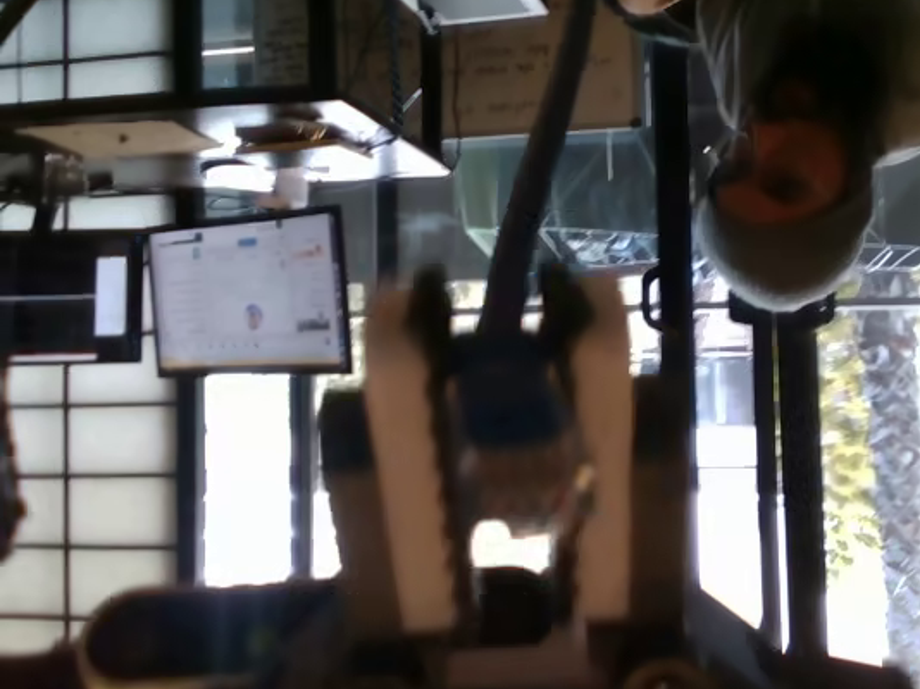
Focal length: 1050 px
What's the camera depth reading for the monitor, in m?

2.12 m

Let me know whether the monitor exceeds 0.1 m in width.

yes

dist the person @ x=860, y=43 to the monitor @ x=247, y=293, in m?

1.36 m

